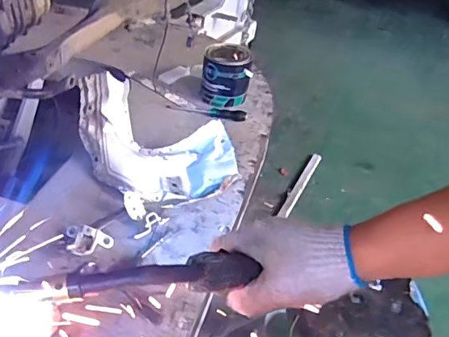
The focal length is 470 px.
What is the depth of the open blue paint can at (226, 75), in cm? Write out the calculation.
Edges: (226, 43), (226, 108)
Actual span ~ 21.5 cm
Apparent span = 108 - 43 = 65 px
Distance = focal length * actual span / apparent span = 470 * 21.5 / 65 = 155.5 cm
